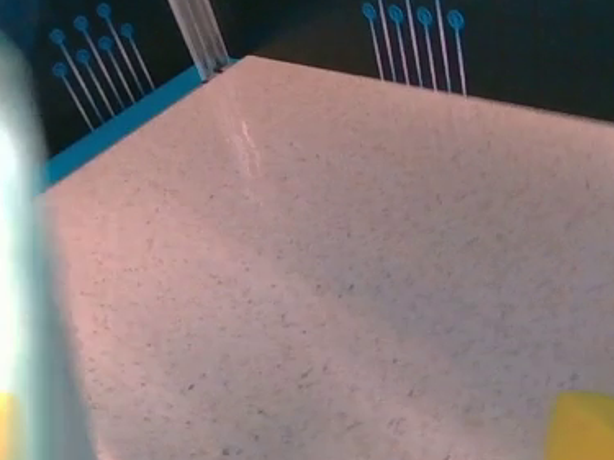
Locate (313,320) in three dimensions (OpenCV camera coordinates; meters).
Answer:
(0.004, 0.067, 0.489)

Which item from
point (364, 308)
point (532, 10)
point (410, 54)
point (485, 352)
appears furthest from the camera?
point (410, 54)

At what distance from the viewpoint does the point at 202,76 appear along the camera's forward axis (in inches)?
37.40

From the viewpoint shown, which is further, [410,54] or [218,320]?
[410,54]

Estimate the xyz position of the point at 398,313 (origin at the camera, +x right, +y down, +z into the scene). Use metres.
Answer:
(0.066, 0.060, 0.474)

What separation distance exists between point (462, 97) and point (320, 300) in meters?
0.296

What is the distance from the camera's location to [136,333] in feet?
1.732

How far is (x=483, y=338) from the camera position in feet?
1.441

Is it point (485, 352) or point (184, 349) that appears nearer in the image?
point (485, 352)

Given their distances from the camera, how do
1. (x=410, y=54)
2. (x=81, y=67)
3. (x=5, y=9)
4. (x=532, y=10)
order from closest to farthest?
(x=532, y=10) < (x=410, y=54) < (x=5, y=9) < (x=81, y=67)

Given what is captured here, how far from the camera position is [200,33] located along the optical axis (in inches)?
35.97

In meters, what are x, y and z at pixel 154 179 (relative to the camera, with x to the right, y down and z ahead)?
(-0.170, -0.057, 0.707)

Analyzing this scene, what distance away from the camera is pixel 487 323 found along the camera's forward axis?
17.58 inches

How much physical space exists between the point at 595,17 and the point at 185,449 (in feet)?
1.495

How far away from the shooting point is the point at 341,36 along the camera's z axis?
0.745m

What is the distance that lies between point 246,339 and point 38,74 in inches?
20.06

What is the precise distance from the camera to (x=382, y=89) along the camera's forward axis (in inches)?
28.57

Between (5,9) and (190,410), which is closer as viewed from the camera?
(190,410)

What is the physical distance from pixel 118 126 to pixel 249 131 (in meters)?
0.246

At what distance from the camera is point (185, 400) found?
0.463 metres

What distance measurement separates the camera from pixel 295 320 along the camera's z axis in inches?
19.46

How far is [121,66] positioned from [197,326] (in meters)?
0.497

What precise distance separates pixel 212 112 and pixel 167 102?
14.7 centimetres
